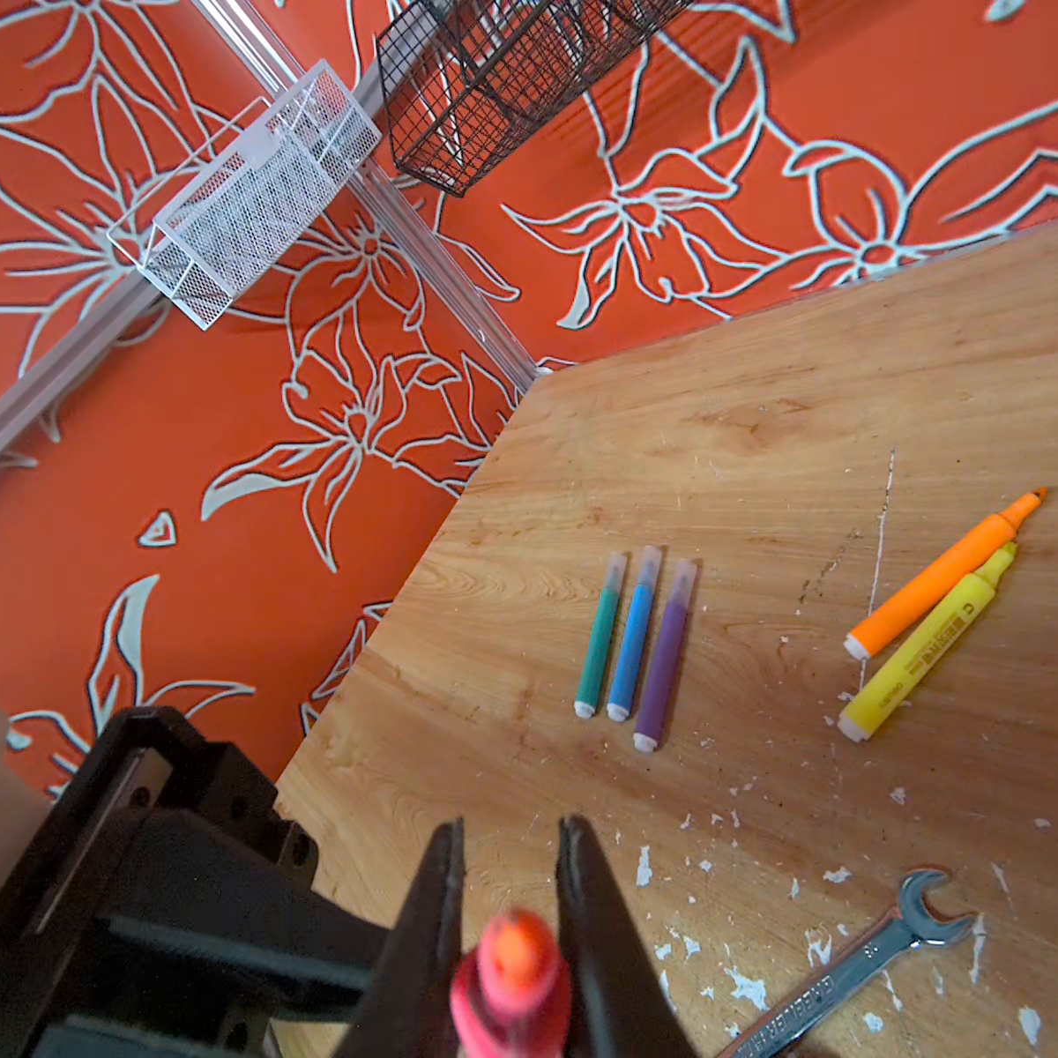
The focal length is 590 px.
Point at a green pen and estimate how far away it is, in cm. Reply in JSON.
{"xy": [588, 696], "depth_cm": 42.6}
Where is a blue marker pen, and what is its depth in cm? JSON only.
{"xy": [635, 637], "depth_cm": 42.9}
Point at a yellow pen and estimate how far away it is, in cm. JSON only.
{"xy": [970, 597], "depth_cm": 29.3}
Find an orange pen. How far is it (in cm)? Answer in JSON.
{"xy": [917, 597], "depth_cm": 31.1}
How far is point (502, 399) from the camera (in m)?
0.927
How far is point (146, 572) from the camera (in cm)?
64.5
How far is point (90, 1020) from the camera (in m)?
0.107
